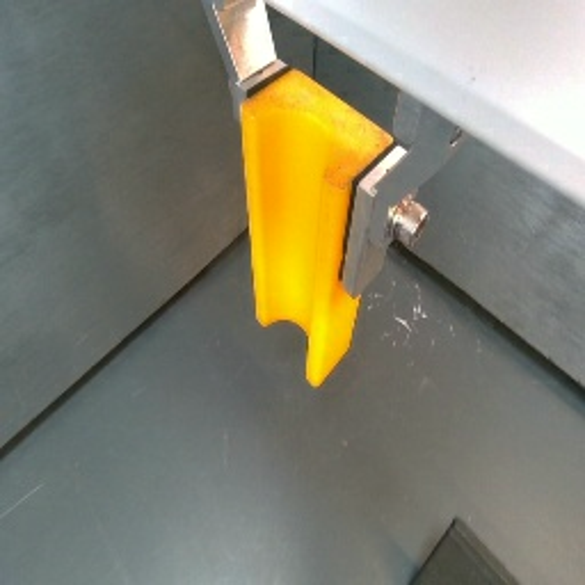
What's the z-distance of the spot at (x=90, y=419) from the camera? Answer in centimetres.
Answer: 23.4 centimetres
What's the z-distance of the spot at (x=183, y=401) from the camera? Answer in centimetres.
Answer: 23.9 centimetres
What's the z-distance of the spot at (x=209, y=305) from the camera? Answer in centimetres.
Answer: 27.3 centimetres
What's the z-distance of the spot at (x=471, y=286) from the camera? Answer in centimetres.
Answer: 25.8 centimetres
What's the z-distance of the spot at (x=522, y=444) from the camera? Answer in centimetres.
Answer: 22.2 centimetres
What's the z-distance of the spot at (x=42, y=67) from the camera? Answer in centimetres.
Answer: 22.2 centimetres
